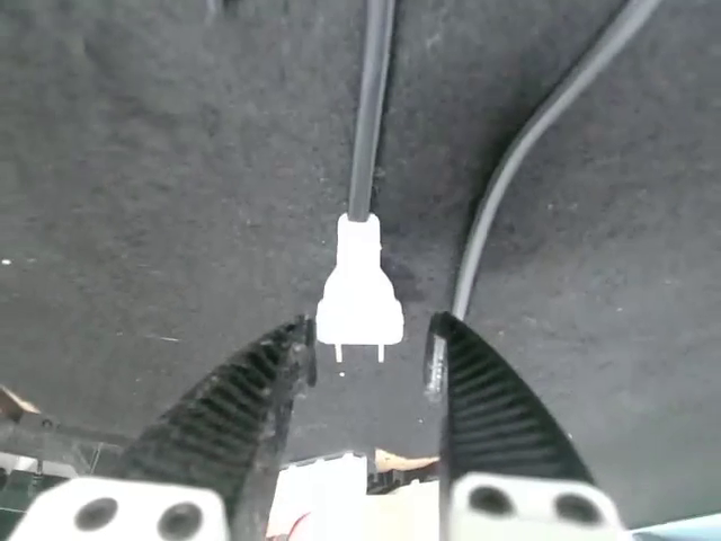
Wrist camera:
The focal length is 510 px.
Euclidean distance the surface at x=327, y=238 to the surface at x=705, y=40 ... 9 centimetres
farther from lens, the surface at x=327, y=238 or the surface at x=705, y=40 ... the surface at x=327, y=238
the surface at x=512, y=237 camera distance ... 13 centimetres
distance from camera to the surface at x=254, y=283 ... 14 centimetres
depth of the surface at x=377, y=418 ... 20 centimetres
